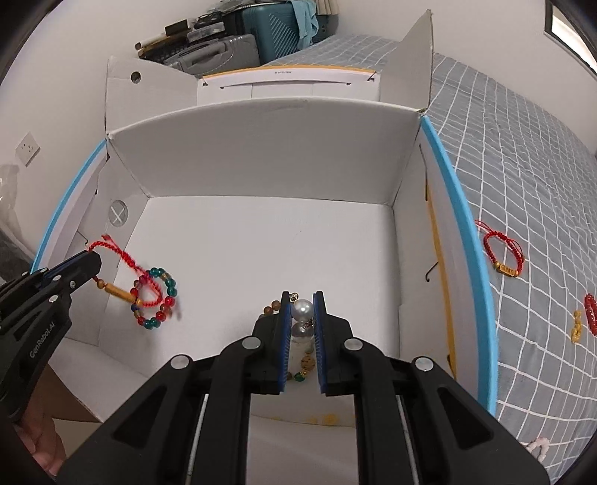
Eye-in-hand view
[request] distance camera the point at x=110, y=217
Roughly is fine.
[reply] Approximately 0.21 m
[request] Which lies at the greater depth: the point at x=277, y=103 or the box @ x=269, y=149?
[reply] The box @ x=269, y=149
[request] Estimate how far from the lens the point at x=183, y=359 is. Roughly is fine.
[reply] Approximately 0.06 m
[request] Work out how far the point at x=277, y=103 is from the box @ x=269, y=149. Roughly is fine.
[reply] Approximately 0.05 m
